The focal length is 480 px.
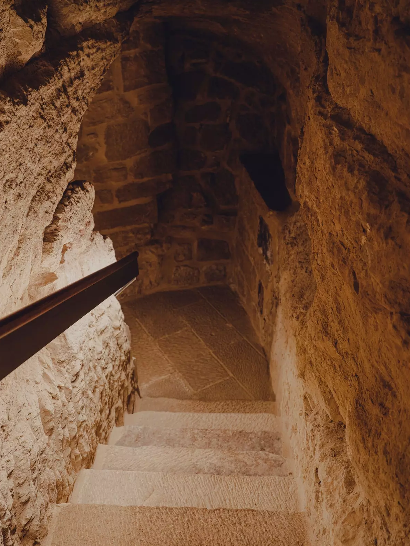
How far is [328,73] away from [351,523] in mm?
1327

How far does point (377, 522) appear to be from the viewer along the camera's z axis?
45.7 inches

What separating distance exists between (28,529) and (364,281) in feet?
4.42

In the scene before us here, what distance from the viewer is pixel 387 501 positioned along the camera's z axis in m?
1.09

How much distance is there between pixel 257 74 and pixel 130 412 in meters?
2.49

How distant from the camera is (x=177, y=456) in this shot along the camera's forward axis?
231 cm

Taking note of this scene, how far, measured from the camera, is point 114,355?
102 inches

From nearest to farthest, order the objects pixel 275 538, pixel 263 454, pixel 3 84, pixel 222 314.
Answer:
pixel 3 84 → pixel 275 538 → pixel 263 454 → pixel 222 314

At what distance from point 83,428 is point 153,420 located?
814 mm

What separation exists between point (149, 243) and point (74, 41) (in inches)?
99.8

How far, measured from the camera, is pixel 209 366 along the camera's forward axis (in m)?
3.55

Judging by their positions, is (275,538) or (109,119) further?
(109,119)

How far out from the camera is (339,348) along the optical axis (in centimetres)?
146

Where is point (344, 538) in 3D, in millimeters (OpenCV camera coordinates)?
(378, 722, 1323)

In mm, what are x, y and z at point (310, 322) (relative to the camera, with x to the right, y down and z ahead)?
(388, 182, 1796)

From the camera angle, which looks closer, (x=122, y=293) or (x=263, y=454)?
(x=263, y=454)

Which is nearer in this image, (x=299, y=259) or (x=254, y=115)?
(x=299, y=259)

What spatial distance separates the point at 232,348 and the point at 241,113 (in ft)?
5.89

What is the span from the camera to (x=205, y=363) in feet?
11.7

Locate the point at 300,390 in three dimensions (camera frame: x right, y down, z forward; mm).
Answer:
(417, 514, 2117)

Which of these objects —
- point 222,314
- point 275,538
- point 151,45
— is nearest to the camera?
point 275,538

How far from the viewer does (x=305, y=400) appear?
200 centimetres

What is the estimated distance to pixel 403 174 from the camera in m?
1.13
